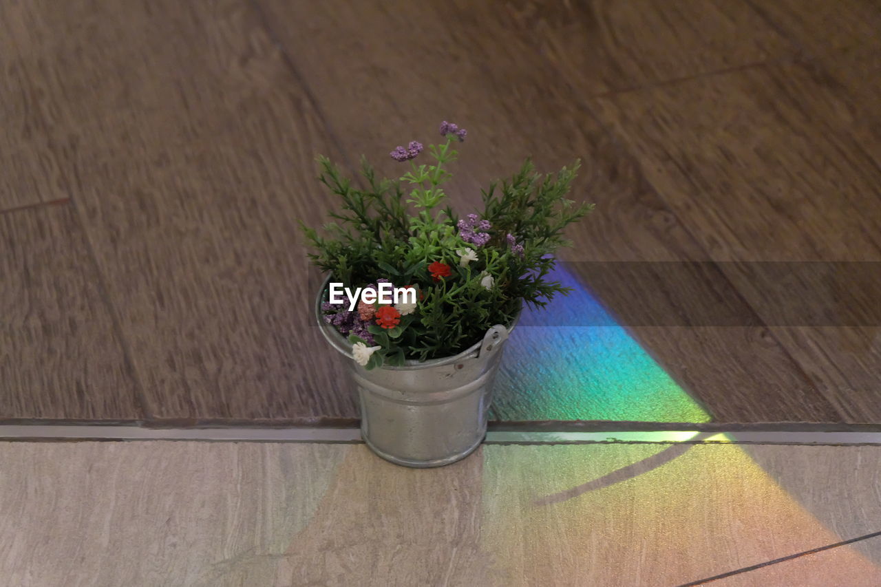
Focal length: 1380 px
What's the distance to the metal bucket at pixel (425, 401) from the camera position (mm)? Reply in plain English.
The depth is 725 millimetres.
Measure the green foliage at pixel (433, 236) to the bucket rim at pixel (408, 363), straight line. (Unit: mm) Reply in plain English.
Just about 66 millimetres.
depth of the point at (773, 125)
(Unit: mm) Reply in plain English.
About 1007 millimetres.
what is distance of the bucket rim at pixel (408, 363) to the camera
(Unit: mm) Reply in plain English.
The bucket rim at pixel (408, 363) sits about 696 millimetres away.
